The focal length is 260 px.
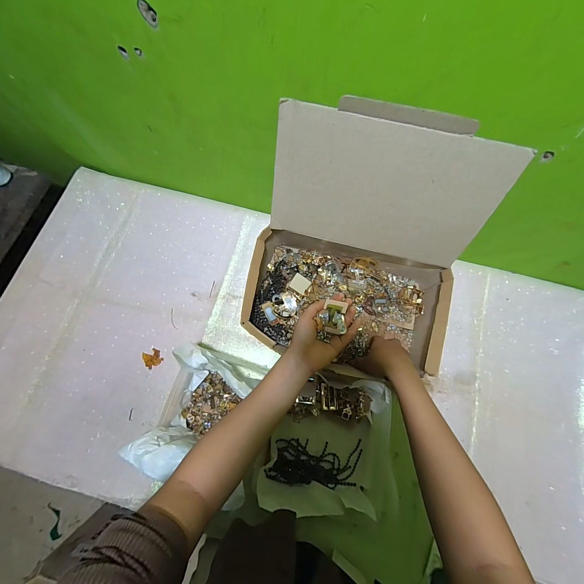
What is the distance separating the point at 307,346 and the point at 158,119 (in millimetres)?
432

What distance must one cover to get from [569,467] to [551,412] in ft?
0.280

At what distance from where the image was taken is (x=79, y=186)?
1.957 feet

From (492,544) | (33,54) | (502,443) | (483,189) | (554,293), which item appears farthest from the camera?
(554,293)

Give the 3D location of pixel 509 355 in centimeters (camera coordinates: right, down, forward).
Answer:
(41.6, 12.1, 50.6)

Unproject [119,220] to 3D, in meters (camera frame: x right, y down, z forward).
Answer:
(-0.385, -0.160, 0.589)

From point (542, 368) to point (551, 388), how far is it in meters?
0.036

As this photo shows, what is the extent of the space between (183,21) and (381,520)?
74.6cm

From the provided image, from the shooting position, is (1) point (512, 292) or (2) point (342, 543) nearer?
(2) point (342, 543)

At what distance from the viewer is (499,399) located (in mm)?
485

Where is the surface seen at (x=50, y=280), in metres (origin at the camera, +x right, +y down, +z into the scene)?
(-0.501, -0.025, 0.548)

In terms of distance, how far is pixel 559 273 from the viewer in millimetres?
515

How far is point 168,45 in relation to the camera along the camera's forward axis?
12.24 inches

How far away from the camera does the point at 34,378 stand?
508mm

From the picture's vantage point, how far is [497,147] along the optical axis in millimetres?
311

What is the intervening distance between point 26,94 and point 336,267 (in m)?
0.619

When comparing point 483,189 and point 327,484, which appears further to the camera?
point 327,484

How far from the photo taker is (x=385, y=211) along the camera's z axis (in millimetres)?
404

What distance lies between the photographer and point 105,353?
51.8 cm

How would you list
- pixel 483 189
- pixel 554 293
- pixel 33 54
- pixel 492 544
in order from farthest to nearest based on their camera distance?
pixel 554 293 > pixel 33 54 > pixel 483 189 > pixel 492 544

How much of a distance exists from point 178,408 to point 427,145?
54.6cm

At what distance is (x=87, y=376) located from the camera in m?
0.503

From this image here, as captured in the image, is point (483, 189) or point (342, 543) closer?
point (483, 189)
